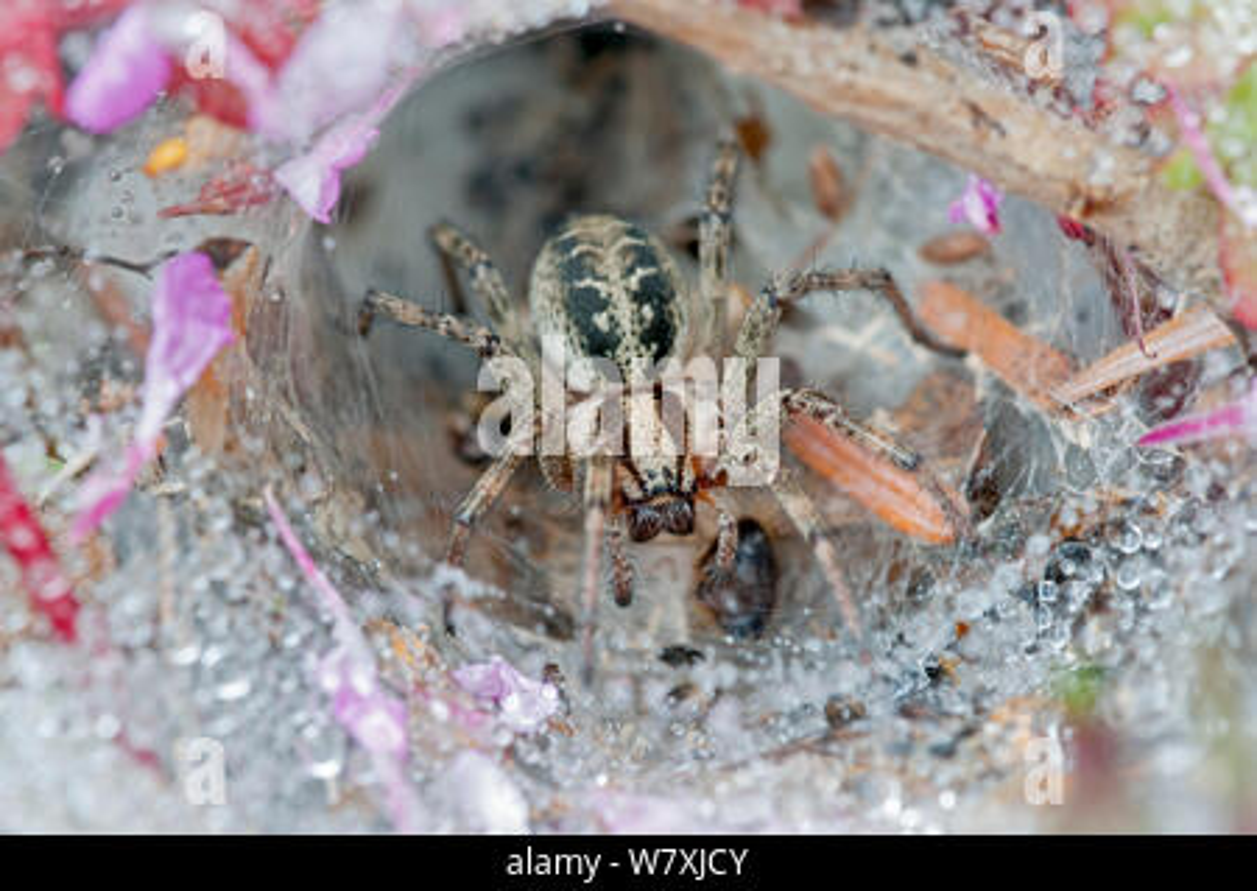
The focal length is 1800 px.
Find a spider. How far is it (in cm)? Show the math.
Location: (655, 325)
Endpoints: (370, 291), (962, 526)
Apparent span = √((962 - 370)² + (526 - 291)²) = 637 px
Actual span ≈ 2.8 cm
Distance from the camera = focal length × actual span / apparent span = 1800 × 2.8 / 637 = 7.9 cm
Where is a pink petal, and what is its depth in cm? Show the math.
Location: (358, 685)
Endpoints: (269, 490), (417, 828)
Apparent span = √((417 - 269)² + (828 - 490)²) = 369 px
Actual span ≈ 1.3 cm
Distance from the camera = focal length × actual span / apparent span = 1800 × 1.3 / 369 = 6.3 cm
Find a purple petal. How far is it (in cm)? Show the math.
Location: (163, 375)
Endpoints: (79, 540), (210, 263)
Apparent span = √((210 - 79)² + (540 - 263)²) = 306 px
Actual span ≈ 1.1 cm
Distance from the camera = focal length × actual span / apparent span = 1800 × 1.1 / 306 = 6.5 cm
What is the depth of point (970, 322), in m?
0.078
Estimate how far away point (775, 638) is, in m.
0.073
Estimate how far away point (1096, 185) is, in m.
0.064
